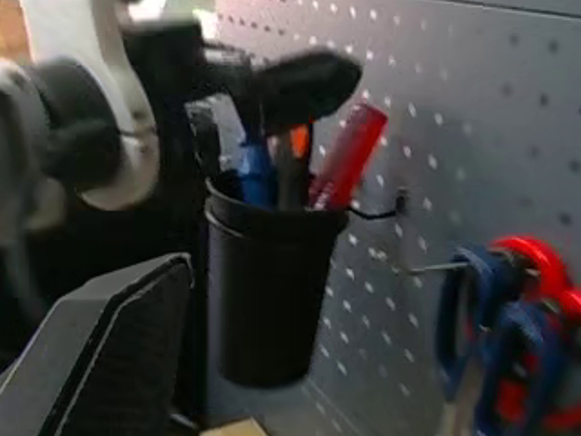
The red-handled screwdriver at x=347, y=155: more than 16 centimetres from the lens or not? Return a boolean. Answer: true
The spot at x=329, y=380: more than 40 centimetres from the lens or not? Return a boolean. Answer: true
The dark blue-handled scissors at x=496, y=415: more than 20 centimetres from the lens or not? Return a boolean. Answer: true
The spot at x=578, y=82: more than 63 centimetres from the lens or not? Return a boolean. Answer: false
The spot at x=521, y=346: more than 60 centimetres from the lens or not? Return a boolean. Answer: false
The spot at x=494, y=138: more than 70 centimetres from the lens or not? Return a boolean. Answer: false
